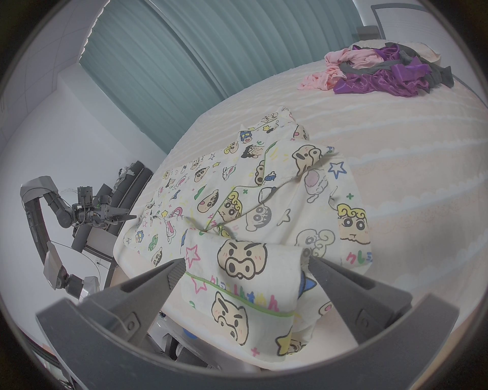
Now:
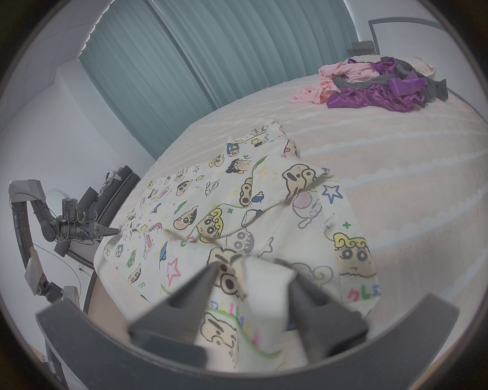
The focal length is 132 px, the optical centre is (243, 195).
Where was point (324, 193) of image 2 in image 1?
[330, 170]
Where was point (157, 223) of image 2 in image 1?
[178, 207]
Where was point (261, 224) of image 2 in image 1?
[276, 199]
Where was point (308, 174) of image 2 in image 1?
[314, 152]
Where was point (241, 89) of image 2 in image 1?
[247, 78]
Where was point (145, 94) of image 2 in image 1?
[151, 90]
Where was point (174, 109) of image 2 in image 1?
[182, 101]
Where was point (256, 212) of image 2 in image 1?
[271, 189]
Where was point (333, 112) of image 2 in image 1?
[340, 98]
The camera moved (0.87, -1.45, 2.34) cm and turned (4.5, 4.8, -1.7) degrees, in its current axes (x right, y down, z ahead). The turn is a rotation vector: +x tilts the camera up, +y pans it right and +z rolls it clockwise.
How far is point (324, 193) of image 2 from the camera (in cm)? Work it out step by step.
Same point in image 1: (330, 170)
Lens distortion: too large to triangulate
Estimated depth ≈ 13.7 cm
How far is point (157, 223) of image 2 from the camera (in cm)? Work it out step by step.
Same point in image 1: (178, 207)
Lens distortion: too large to triangulate
Estimated depth ≈ 26.0 cm
